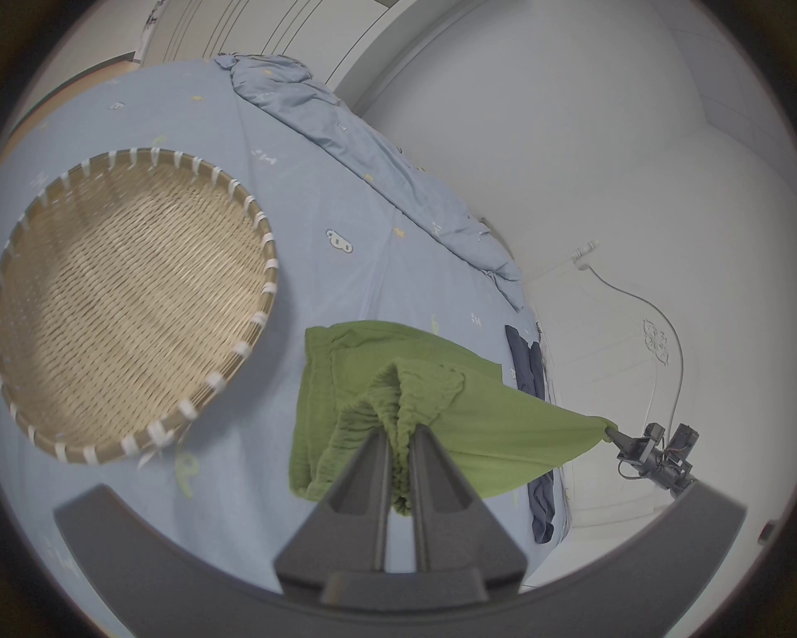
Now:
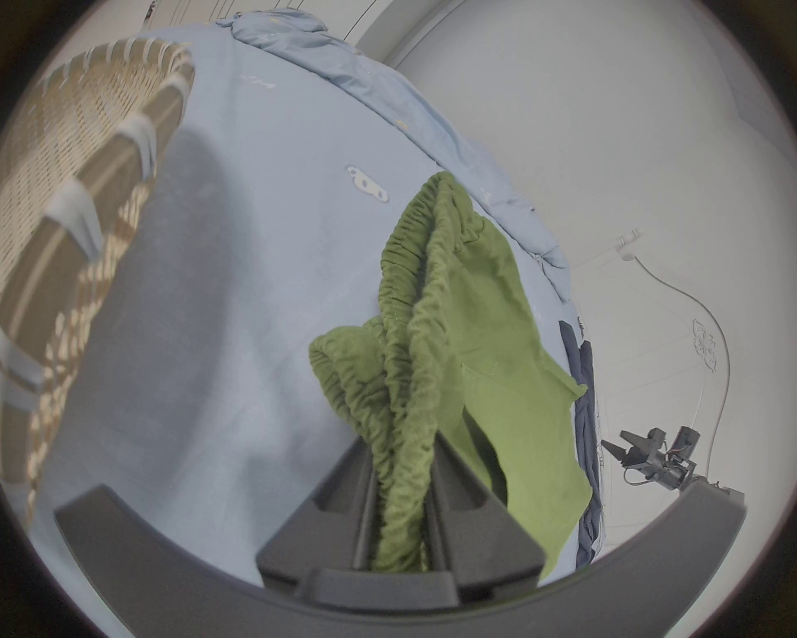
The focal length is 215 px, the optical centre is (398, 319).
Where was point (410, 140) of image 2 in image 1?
[375, 190]
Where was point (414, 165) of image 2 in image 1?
[375, 216]
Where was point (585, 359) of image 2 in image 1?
[534, 357]
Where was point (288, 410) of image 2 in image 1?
[302, 356]
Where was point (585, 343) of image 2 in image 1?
[535, 344]
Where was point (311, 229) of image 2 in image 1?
[309, 276]
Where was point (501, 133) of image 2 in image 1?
[468, 159]
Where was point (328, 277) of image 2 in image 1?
[318, 300]
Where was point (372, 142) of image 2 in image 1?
[344, 203]
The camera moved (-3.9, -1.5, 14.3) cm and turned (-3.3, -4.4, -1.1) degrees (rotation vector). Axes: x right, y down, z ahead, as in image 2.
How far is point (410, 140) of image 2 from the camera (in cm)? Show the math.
Same point in image 1: (375, 190)
Lens distortion: too large to triangulate
Depth by eye ≈ 34.0 cm
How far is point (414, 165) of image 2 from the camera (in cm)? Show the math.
Same point in image 1: (375, 216)
Lens distortion: too large to triangulate
Depth by eye ≈ 28.4 cm
